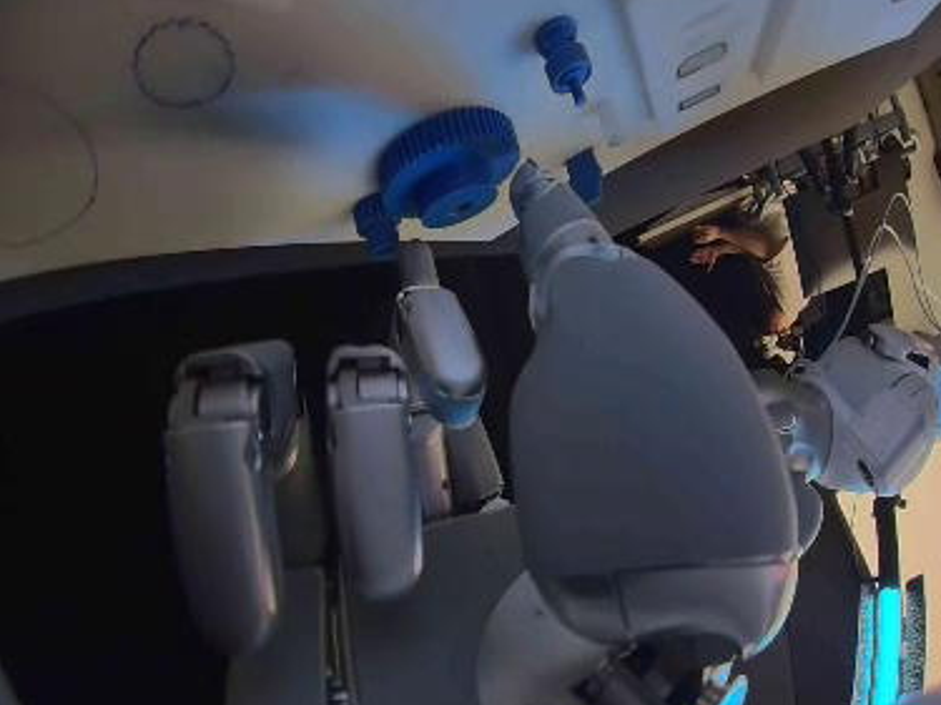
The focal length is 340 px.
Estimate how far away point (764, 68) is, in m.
0.13
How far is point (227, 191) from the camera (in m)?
0.09
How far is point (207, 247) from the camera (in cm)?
10.9
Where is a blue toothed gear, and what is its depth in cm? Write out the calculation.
Position in the image: (445, 169)
Endpoints: (383, 190), (518, 145)
Apparent size = sqrt((518 - 383)^2 + (190 - 145)^2) = 142 px
Actual size ≈ 5.5 cm
Distance from the camera = focal length * actual size / apparent size = 340 * 5.5 / 142 = 13.2 cm
